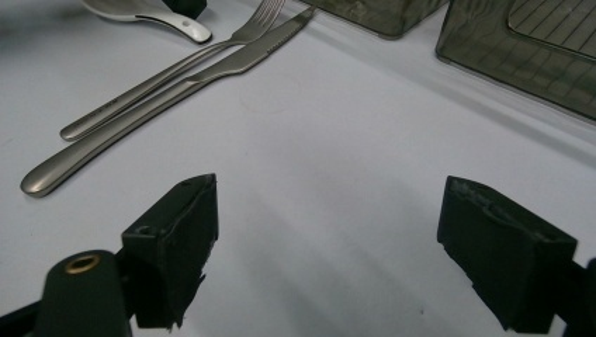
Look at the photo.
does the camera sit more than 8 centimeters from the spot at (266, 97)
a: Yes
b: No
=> a
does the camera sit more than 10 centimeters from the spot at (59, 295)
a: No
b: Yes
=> a
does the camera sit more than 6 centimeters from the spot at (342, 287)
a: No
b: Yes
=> b
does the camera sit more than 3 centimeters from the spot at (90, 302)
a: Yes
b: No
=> a
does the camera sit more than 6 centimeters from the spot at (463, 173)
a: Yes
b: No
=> a
